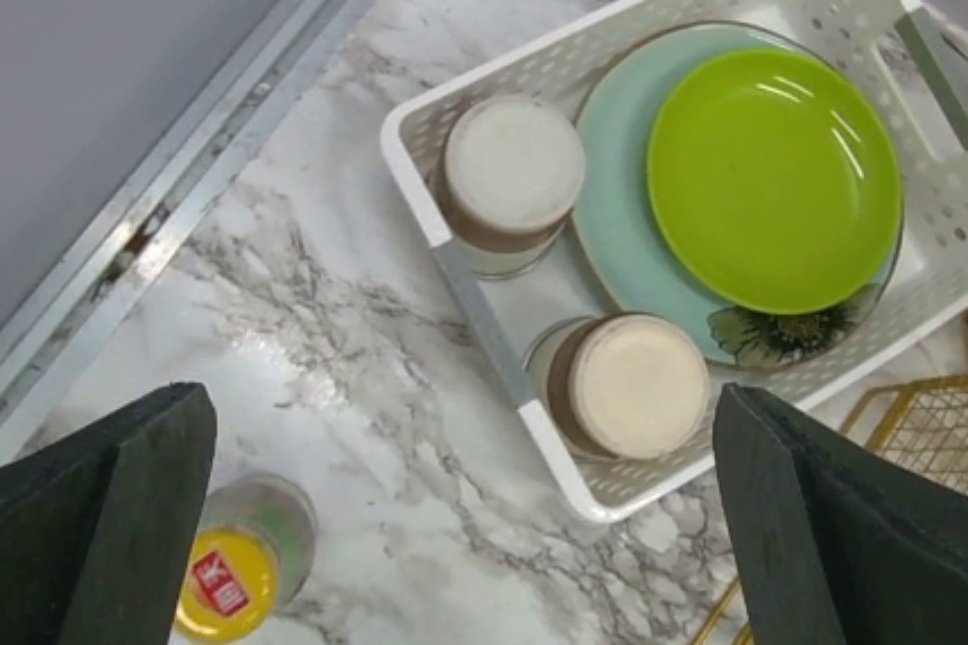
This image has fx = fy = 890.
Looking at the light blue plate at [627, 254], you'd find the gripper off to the left in this shot.
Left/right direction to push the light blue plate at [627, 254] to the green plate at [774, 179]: right.
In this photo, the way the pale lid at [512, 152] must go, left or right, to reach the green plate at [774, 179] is right.
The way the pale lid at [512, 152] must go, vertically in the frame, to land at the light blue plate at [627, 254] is down.
